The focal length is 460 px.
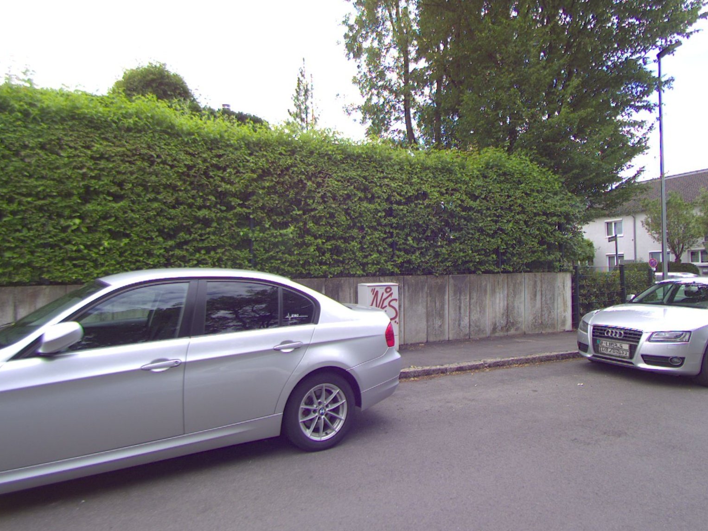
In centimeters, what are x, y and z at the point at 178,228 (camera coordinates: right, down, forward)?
(-250, -51, 660)

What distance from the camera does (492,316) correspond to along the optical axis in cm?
909

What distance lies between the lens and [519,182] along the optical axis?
31.4 feet

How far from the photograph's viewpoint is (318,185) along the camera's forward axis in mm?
7407

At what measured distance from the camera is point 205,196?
258 inches

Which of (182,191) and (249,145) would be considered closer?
(182,191)

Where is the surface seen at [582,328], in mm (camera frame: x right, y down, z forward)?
(3460, 909, 6796)

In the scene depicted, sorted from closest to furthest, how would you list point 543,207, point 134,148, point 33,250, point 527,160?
point 33,250 → point 134,148 → point 543,207 → point 527,160

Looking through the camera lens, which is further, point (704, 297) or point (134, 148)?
point (704, 297)

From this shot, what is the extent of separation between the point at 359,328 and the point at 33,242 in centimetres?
429

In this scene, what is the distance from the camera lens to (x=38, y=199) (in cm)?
563

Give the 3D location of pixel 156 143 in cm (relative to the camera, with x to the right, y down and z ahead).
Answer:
(-271, -162, 638)

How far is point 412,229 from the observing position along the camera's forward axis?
8.41 m

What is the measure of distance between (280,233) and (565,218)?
21.8 ft

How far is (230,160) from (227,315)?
9.38ft

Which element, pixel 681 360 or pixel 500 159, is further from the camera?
pixel 500 159

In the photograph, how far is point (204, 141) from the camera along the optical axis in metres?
6.79

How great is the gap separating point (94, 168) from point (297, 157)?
2.90 metres

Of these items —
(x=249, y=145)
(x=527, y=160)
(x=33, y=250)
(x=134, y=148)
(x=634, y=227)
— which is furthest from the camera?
(x=634, y=227)

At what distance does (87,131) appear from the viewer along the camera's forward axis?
19.8 feet

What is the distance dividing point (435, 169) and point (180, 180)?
4715 millimetres

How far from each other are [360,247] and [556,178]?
5.85 meters

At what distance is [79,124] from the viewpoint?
608cm
